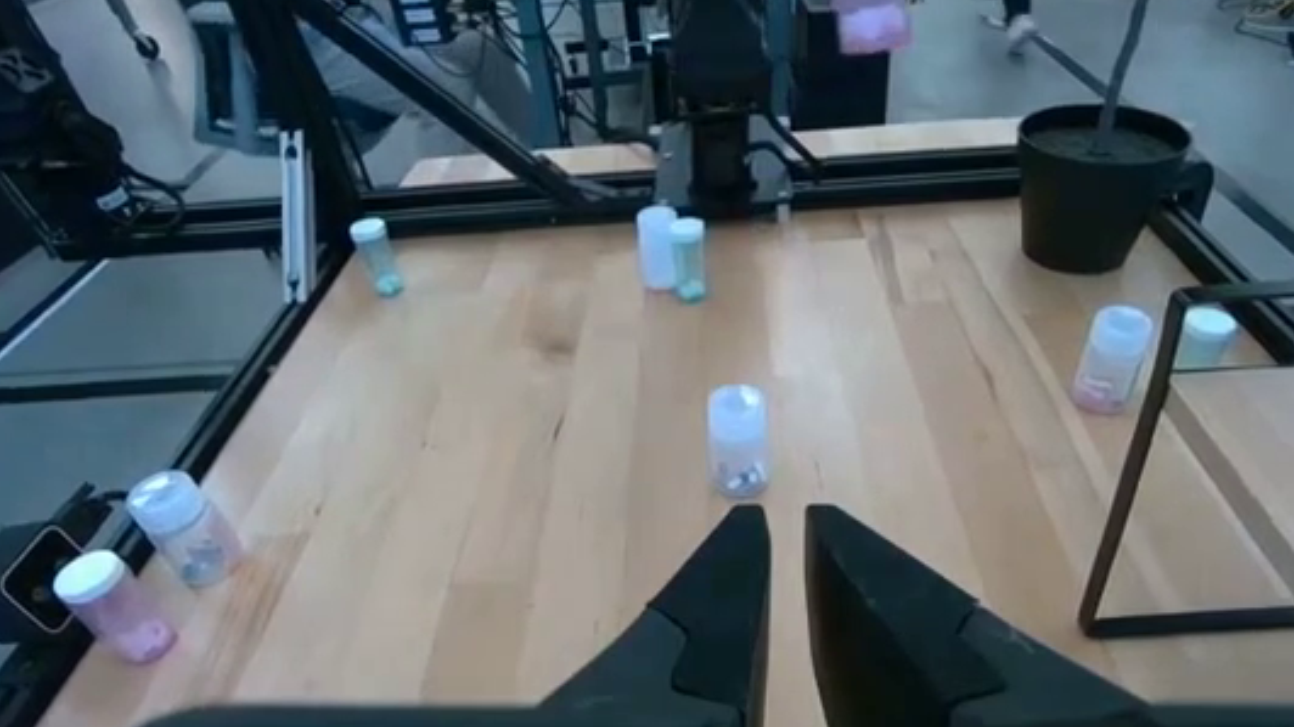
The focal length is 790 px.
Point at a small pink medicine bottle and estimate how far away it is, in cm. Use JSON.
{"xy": [103, 594], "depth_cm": 36.9}
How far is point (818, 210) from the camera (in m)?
0.736
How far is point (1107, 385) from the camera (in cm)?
48.3
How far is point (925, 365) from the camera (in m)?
0.545
